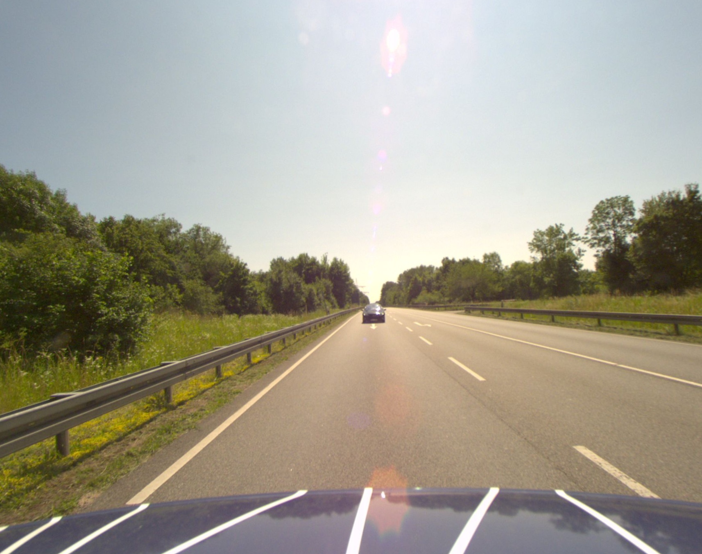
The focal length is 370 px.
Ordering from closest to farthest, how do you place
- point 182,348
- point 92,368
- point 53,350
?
1. point 92,368
2. point 53,350
3. point 182,348

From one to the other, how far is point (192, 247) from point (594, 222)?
49256 mm

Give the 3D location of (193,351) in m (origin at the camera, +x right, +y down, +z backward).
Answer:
(-4.58, 2.20, -11.02)

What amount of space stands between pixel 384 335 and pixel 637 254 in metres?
28.3

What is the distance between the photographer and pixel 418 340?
14701 mm

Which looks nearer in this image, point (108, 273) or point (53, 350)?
point (53, 350)

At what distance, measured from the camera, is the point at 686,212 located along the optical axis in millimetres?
29682

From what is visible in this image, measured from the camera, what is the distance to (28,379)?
283 inches

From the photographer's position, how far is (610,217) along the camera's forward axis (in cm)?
3849

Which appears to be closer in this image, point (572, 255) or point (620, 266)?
point (620, 266)

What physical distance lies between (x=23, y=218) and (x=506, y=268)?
219 feet

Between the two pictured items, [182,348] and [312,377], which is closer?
[312,377]

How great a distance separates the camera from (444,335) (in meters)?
16.0

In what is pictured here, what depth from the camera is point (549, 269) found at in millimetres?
60482

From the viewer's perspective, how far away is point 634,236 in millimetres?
35334

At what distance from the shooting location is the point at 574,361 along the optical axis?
8664 mm

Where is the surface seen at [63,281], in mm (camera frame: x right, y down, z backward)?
(-6217, 134, -8433)

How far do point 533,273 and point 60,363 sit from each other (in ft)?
256

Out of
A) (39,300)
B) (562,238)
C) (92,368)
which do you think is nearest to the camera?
(92,368)

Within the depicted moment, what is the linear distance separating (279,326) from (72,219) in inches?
850

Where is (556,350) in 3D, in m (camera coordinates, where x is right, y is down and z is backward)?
(6.25, 2.22, -10.84)

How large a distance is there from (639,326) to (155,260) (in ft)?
121

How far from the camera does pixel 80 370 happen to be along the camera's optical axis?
8.18 metres
